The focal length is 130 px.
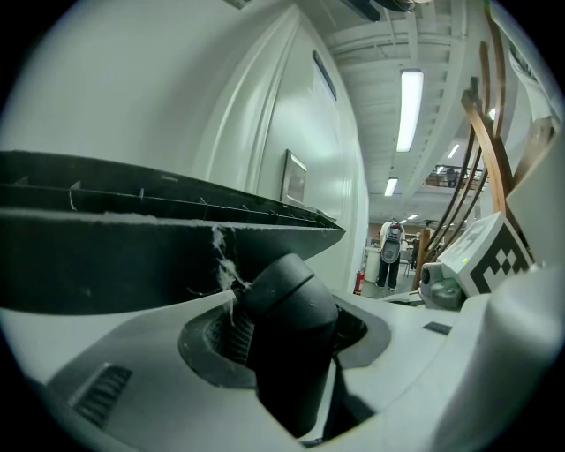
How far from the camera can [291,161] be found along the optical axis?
25.8 centimetres

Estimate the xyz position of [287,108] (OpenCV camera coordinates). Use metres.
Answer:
(0.010, -0.260, 0.241)

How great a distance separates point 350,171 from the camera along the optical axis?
2.772 feet

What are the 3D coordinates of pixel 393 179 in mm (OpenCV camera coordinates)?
(2317, -953, 2254)

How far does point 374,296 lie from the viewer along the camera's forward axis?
6.199 ft

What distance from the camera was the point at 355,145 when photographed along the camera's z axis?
100.4 cm

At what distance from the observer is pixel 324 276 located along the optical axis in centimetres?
53.4

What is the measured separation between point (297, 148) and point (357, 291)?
96.07 inches

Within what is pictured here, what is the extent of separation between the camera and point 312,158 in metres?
0.348

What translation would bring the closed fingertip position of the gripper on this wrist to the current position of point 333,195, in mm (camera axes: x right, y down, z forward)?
(202, -176, 418)

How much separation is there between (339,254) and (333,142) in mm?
576

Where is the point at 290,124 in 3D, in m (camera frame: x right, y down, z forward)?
(0.018, -0.226, 0.256)

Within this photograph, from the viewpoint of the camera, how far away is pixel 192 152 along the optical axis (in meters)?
0.105

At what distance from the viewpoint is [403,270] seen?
127.16 inches

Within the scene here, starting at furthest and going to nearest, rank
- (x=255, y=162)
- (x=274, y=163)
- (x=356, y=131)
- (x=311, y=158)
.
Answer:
(x=356, y=131), (x=311, y=158), (x=274, y=163), (x=255, y=162)

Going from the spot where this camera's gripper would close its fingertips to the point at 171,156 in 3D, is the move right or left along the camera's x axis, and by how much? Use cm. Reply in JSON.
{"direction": "left", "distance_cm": 11.5}

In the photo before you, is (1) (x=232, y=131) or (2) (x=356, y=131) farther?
(2) (x=356, y=131)

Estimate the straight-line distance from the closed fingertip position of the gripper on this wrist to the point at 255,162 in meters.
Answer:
0.176

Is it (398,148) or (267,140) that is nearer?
(267,140)

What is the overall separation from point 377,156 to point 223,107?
3001 millimetres

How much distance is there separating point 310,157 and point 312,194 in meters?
0.103

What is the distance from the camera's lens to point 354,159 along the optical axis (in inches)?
37.46

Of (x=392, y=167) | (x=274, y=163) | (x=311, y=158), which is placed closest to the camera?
(x=274, y=163)

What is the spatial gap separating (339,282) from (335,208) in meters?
0.562

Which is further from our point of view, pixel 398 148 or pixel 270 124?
pixel 398 148

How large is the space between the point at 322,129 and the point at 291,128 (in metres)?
0.227
